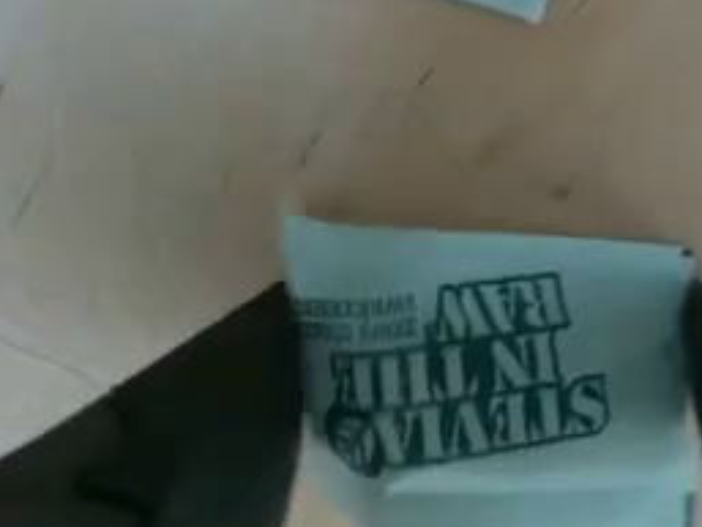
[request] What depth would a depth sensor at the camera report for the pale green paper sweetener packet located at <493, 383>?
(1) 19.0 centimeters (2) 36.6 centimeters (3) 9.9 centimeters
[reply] (3) 9.9 centimeters
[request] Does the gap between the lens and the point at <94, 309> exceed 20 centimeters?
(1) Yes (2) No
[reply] (2) No
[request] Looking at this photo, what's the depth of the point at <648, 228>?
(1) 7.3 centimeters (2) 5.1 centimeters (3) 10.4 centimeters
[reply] (3) 10.4 centimeters
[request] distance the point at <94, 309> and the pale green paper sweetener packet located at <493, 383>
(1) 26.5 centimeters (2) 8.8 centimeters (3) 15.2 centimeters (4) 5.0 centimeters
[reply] (4) 5.0 centimeters
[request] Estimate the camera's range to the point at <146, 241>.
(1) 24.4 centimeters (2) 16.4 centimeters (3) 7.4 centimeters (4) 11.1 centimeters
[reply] (4) 11.1 centimeters
